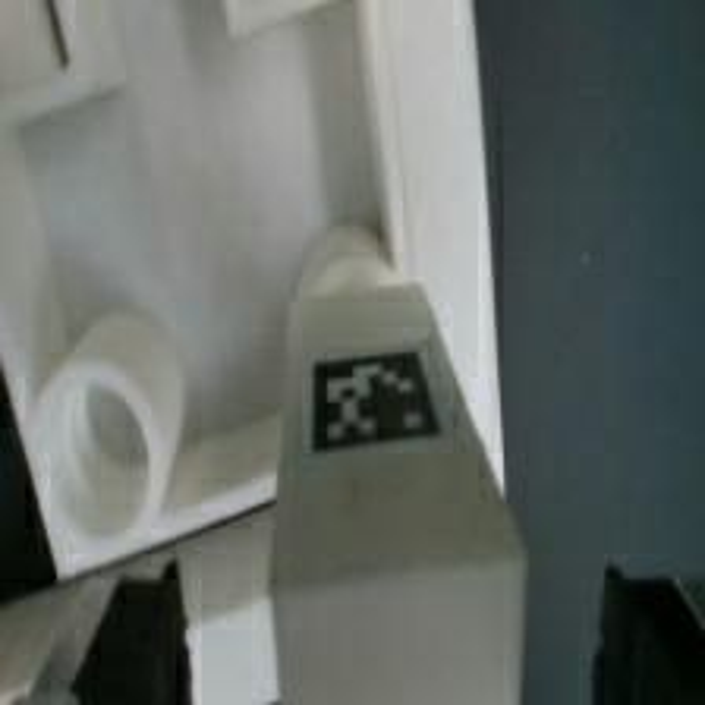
### closer to camera: pixel (127, 196) or the black-and-white square tag at (385, 442)?
the black-and-white square tag at (385, 442)

### I want to know how far pixel (118, 530) is from the camera.
143 mm

### From this vantage point, how far off is pixel (435, 64)?
121 mm

### Checking: how far is pixel (369, 250) from my camera right now?
143 mm

### Along the viewing direction, how far away is pixel (590, 404)?
177 mm

### Does pixel (281, 637) lie farther from the camera than pixel (564, 524)? (Y/N)
N

### Pixel (281, 637) to the black-and-white square tag at (385, 442), how far?
25 mm

